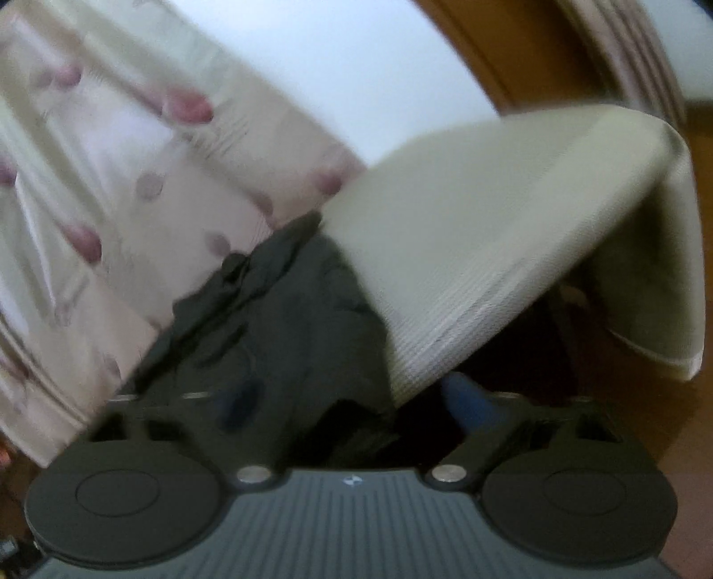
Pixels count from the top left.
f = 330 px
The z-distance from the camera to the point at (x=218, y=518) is 4 cm.
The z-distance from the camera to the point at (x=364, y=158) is 71 cm.
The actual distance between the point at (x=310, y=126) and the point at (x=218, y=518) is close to 74 cm.
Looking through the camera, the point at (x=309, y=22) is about 55 cm away.
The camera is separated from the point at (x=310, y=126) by 64 cm.
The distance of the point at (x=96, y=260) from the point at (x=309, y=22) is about 76 cm.
